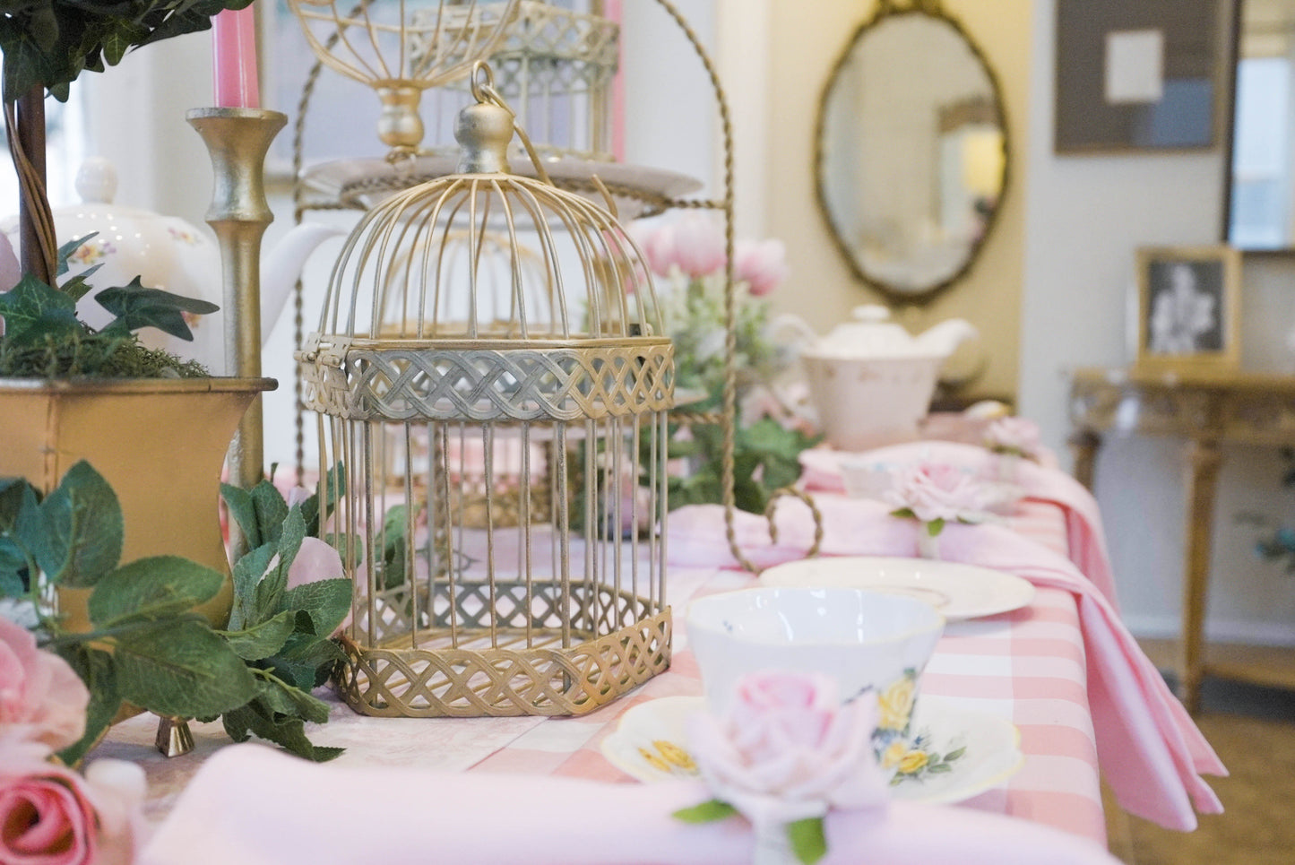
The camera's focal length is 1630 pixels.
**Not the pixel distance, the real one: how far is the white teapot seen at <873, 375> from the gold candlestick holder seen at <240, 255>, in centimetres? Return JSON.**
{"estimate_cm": 101.6}

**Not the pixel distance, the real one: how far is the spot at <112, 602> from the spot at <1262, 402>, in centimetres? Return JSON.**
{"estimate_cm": 223.3}

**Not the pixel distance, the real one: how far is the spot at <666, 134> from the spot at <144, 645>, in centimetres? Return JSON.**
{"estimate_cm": 169.4}

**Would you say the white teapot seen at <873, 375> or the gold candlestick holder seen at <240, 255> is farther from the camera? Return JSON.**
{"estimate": "white teapot"}

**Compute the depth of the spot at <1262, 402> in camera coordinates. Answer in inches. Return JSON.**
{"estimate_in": 101.7}

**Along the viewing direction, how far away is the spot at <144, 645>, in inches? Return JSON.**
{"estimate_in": 28.2}

